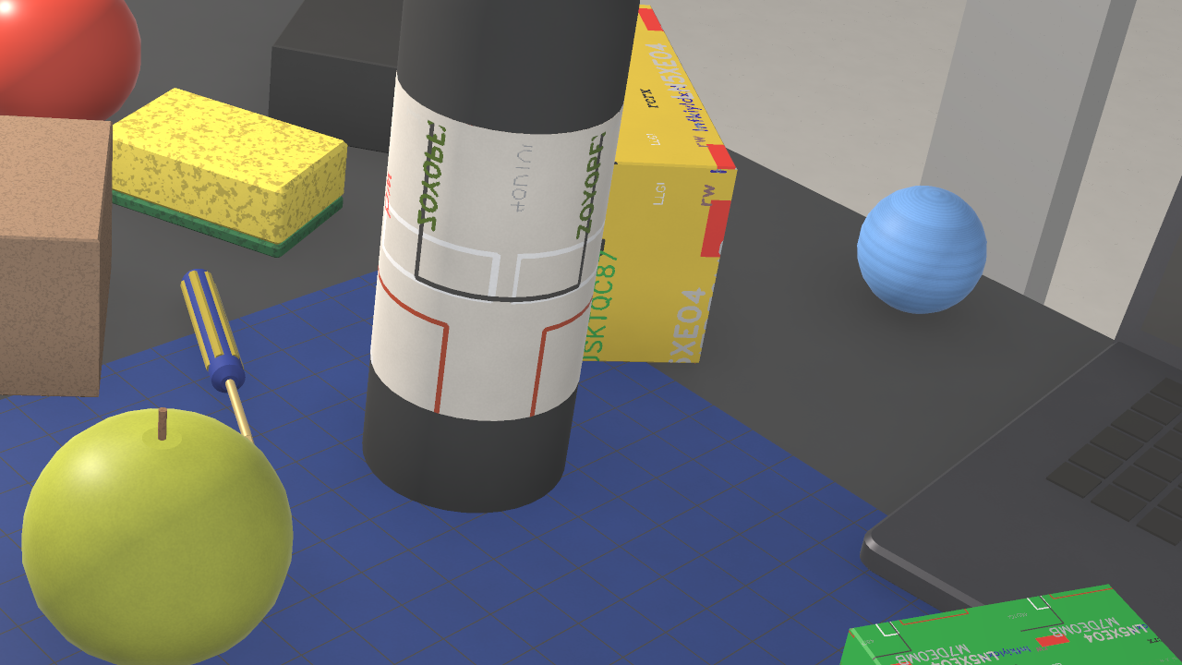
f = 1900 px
depth to the ball at [922, 249] (centimeters) ... 81.3
Euclidean distance the sponge at [226, 172] to the spot at pixel [1034, 630] (centimeters) ... 40.5
more distant of the spot at pixel [199, 453] / the sponge at [226, 172] ... sponge at [226, 172]
the ball at [922, 249] / the screwdriver at [215, 339] distance (centimeters) ... 30.1
the screwdriver at [215, 339] vs the spot at pixel [764, 126] closest ... screwdriver at [215, 339]
